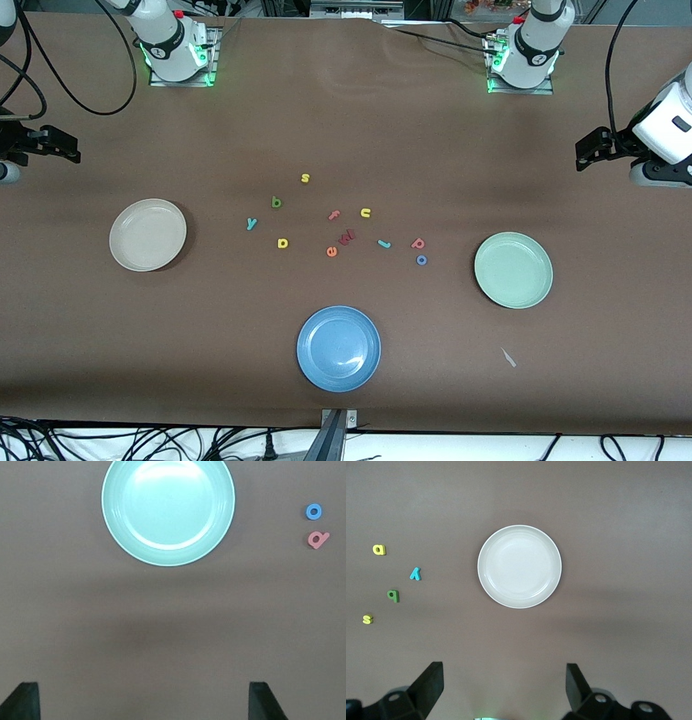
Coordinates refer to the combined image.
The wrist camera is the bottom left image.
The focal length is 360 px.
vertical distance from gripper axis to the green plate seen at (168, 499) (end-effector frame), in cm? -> Up 11.5 cm
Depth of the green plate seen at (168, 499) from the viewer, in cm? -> Approximately 54.6 cm
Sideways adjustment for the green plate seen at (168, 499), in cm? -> Right 1.0 cm
